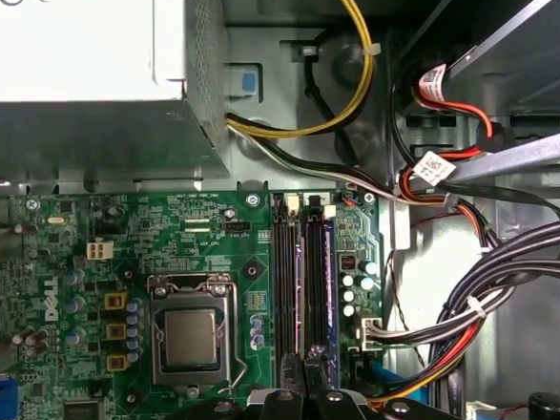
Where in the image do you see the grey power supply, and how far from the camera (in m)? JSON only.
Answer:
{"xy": [71, 83], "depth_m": 0.092}

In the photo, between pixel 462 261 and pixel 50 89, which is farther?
pixel 462 261

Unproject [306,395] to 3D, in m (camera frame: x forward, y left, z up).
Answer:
(0.110, -0.008, -0.055)

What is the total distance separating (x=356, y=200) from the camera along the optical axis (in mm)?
230

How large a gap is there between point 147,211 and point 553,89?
0.237 m

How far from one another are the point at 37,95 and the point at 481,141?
0.550 feet

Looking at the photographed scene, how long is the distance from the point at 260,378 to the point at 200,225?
0.101m

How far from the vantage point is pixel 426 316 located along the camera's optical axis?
0.251 metres

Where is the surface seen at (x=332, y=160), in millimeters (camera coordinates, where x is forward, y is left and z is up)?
(248, -34, 32)

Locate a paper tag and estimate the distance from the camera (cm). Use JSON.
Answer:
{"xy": [435, 166], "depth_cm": 16.4}

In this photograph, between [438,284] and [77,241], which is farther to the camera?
[438,284]

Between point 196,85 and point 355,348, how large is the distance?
18.1cm

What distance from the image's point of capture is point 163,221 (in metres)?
0.231

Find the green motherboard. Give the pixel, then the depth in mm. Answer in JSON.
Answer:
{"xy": [165, 226], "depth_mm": 231}

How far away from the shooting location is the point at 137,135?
126mm

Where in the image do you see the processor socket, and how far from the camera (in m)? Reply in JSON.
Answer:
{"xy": [189, 335], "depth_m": 0.222}

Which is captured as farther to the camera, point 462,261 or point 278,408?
point 462,261

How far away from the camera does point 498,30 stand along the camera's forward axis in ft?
0.482

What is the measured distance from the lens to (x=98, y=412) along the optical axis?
0.727 feet

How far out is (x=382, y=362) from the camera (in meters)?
0.233

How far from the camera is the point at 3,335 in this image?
221 mm
